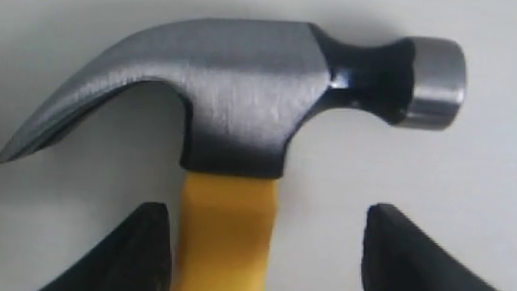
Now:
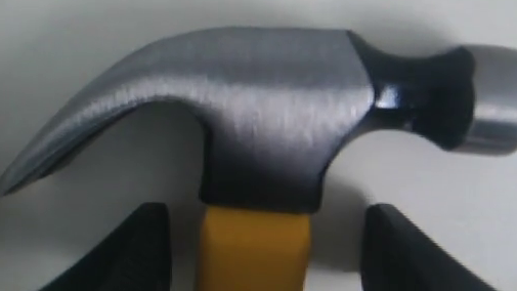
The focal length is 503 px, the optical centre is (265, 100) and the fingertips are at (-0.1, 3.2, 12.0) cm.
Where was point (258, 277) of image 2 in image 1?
[230, 232]
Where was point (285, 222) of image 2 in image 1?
[254, 186]
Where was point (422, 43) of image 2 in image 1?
[373, 35]
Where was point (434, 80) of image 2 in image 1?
[381, 65]
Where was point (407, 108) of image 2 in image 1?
[358, 88]
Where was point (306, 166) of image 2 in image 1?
[273, 138]
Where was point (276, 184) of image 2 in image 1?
[247, 153]
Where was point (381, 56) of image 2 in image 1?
[338, 45]
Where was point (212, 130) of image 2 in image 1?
[192, 106]
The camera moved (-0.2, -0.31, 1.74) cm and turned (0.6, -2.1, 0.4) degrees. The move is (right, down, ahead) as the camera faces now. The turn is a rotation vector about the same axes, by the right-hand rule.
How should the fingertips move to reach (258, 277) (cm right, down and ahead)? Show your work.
In image 1: (230, 232)
Lens distortion: small
With the camera's turn undone = (230, 232) rotated by (-0.6, 2.1, -0.4) degrees = (249, 238)
Disparity in y = 238 − 277 = -39 px
Pixels from centre = 238 − 100 = 138 px
Depth = (focal length × move down − pixels from centre × move ahead) ÷ disparity = (503 × (-0.31) − 138 × 1.74) ÷ (-39) = (-155.93 − 240.12) ÷ (-39) = -396.05 ÷ (-39) = 10.2 cm
Right of the camera = (x − centre x) × depth ÷ focal length = (258 − 265) × 10.2 ÷ 503 = -0.1 cm
Down from the camera = (y − centre y) × depth ÷ focal length = (277 − 100) × 10.2 ÷ 503 = 3.6 cm
Offset = (right, down, depth) − fingertips = (-0.1, 3.6, 10.2) − (-0.1, 3.2, 12.0) = (0.0, 0.4, -1.8) cm
Would the fingertips close on that exact spot? yes
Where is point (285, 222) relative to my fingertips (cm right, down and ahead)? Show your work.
In image 1: (254, 186)
Lens distortion: small
With the camera's turn undone = (254, 186) rotated by (-0.6, 2.1, -0.4) degrees = (273, 191)
Disparity in y = 191 − 222 = -31 px
Pixels from centre = 191 − 100 = 91 px
Depth = (focal length × move down − pixels from centre × move ahead) ÷ disparity = (503 × (-0.31) − 91 × 1.74) ÷ (-31) = (-155.93 − 158.34) ÷ (-31) = -314.27 ÷ (-31) = 10.1 cm
Right of the camera = (x − centre x) × depth ÷ focal length = (285 − 265) × 10.1 ÷ 503 = 0.4 cm
Down from the camera = (y − centre y) × depth ÷ focal length = (222 − 100) × 10.1 ÷ 503 = 2.4 cm
Offset = (right, down, depth) − fingertips = (0.4, 2.4, 10.1) − (-0.1, 3.2, 12.0) = (0.5, -0.8, -1.9) cm
Would the fingertips close on that exact spot? maybe
